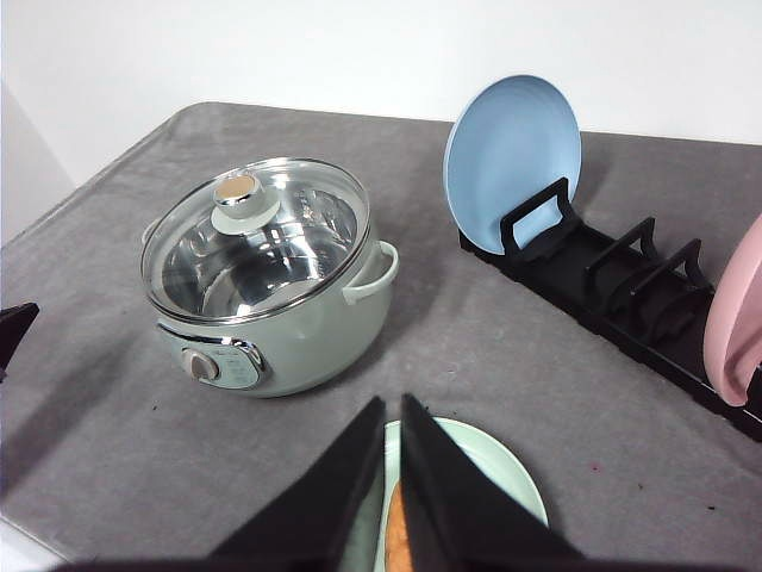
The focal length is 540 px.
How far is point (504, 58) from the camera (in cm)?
81.4
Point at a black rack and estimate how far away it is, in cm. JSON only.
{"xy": [631, 294], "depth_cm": 50.2}
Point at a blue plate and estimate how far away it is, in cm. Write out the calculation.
Location: (514, 142)
Edges: (450, 206), (571, 108)
Size in pixels = sqrt((571 - 450)^2 + (206 - 108)^2) = 156 px
True size: about 18.7 cm
Distance = focal length * true size / size in pixels = 540 * 18.7 / 156 = 64.7 cm
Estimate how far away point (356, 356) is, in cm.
56.0
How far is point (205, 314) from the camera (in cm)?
59.0
